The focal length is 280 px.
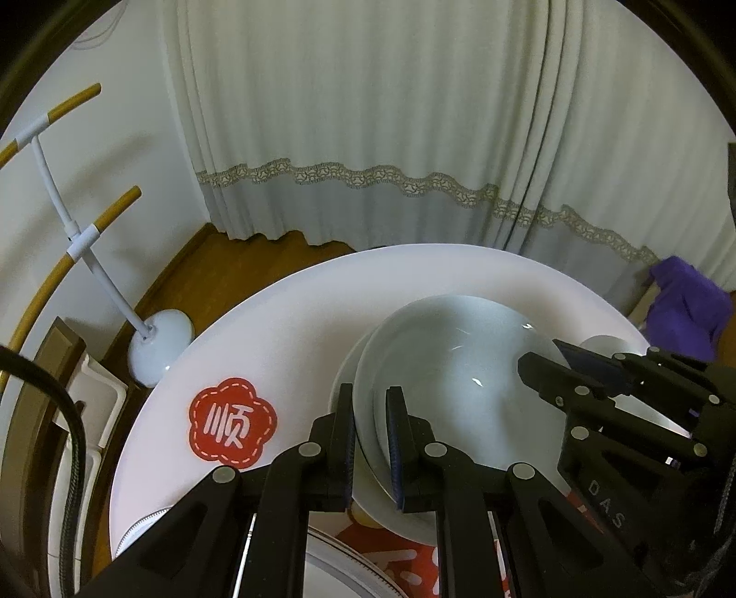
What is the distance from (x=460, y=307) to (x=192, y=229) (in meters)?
1.53

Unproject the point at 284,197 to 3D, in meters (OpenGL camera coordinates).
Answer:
(-0.311, 0.483, -1.108)

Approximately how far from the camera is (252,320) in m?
0.25

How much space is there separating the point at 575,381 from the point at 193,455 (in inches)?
9.78

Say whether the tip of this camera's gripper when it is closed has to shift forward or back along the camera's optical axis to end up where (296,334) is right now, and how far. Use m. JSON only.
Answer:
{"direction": "forward", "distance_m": 0.114}

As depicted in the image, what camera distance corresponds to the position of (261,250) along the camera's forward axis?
1337 mm

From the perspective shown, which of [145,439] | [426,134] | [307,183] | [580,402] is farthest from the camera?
[307,183]

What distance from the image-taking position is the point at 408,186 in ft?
2.98

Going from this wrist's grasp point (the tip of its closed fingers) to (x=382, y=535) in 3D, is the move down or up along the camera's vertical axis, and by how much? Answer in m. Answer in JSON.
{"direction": "down", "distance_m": 0.113}

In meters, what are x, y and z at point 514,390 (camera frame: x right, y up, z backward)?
(0.089, -0.044, -0.146)

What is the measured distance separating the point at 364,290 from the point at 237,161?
1.04m

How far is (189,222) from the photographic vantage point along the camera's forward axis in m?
1.24

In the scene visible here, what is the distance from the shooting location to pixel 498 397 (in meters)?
0.15

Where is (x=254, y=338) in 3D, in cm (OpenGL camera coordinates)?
(-9.2, -2.2, -24.0)

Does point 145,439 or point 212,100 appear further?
point 212,100

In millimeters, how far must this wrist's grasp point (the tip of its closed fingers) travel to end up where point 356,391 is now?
28

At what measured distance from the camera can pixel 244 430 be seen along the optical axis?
19.6 centimetres

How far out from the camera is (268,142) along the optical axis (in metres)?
0.89

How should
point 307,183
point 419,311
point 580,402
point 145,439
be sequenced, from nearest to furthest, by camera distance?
point 580,402 → point 419,311 → point 145,439 → point 307,183

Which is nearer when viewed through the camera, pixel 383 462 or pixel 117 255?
pixel 383 462

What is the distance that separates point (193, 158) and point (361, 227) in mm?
793

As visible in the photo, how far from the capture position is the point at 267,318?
25.2cm

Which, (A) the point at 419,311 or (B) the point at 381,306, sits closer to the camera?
(A) the point at 419,311

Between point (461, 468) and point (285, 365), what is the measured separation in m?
0.19

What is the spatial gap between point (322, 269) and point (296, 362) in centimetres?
10.2

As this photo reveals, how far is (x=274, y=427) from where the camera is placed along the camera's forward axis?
0.20 metres

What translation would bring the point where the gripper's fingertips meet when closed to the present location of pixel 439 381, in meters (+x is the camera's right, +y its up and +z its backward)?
(0.043, -0.002, -0.019)
